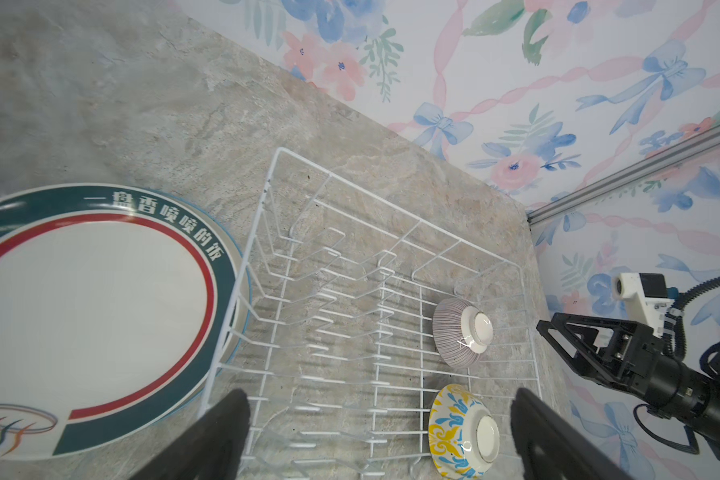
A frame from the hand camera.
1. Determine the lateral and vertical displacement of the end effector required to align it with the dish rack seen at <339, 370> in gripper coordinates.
5.2 centimeters to the left, 21.3 centimeters down.
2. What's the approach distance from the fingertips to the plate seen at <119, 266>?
15.5 centimeters.
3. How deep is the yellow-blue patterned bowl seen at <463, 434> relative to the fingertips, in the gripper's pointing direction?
15.6 centimeters.
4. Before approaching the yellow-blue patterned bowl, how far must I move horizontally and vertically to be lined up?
11.4 centimeters to the right, 28.1 centimeters down.
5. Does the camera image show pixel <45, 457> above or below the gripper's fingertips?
Below.
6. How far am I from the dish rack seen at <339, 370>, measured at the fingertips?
29.5 centimeters.
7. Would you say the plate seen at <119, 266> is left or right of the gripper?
Left.
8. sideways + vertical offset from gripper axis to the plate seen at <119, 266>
23.5 centimeters to the left, 3.6 centimeters down.
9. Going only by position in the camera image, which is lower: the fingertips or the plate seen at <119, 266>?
The fingertips.
